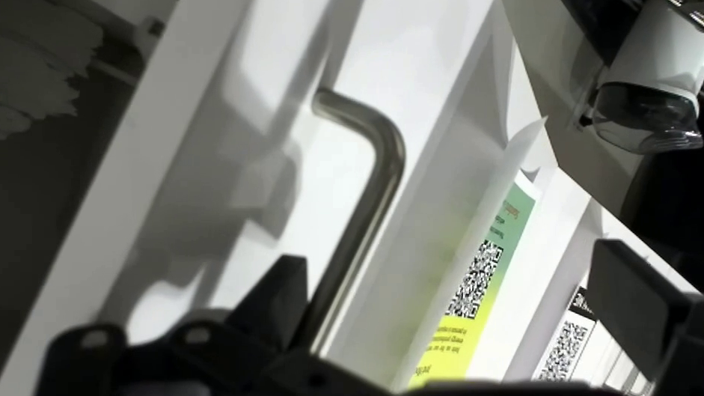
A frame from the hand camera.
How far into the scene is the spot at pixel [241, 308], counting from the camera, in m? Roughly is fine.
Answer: 0.12 metres
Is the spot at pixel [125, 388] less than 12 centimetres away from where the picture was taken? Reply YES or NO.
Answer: YES
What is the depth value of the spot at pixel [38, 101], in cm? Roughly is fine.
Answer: 28 centimetres
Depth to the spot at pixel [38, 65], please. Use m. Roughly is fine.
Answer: 0.27 metres
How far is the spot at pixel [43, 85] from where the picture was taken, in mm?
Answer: 277 millimetres
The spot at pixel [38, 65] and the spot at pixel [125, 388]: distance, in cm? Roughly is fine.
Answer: 23 centimetres
